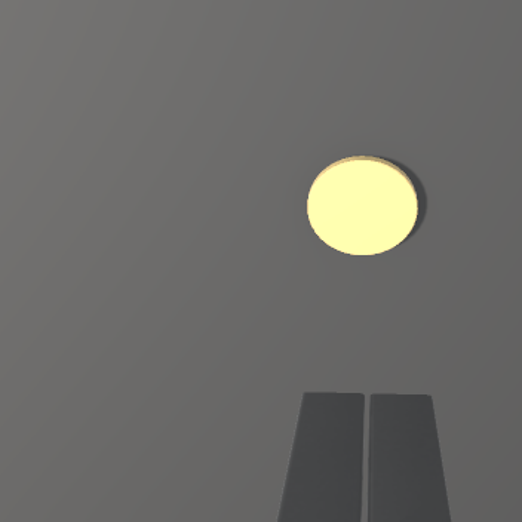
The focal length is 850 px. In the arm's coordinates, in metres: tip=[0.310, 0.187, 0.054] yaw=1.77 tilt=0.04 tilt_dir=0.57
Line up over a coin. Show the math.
Coin: at (362, 205)
Spot straight below the gripper: (367, 234)
Gap right in the image ~ -0.001 m
Gap up in the image ~ 0.006 m
Image right, in the arm's axes = (cos(yaw), sin(yaw)) = (cos(1.77), sin(1.77)) = (-0.198, 0.980)
Image up, in the arm's axes = (-sin(yaw), cos(yaw)) = (-0.980, -0.198)
Move = gap right * image right + gap up * image up = -0.001 * (-0.198, 0.980) + 0.006 * (-0.980, -0.198) = (-0.006, -0.002) m
Goal = tip + move = (0.310, 0.187) + (-0.006, -0.002) = (0.304, 0.185) m
Length of the move = sqrt((-0.006)**2 + (-0.002)**2) = 0.006 m
Lined up already (within 0.02 m)? 0.006 < 0.02, so yes
